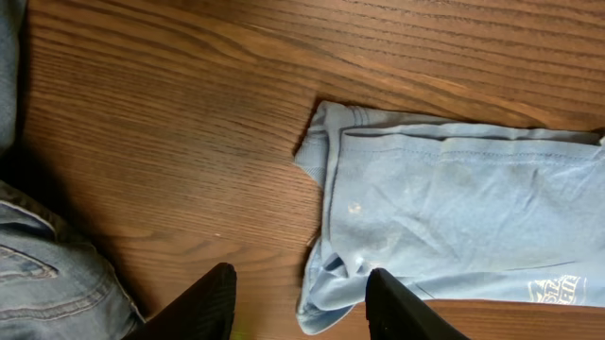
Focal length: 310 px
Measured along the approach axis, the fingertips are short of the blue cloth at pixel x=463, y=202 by 12.7 centimeters.
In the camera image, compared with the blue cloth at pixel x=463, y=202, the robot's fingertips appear lower.
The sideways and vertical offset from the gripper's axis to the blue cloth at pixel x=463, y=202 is 12.2 centimeters right and 5.1 centimeters down.
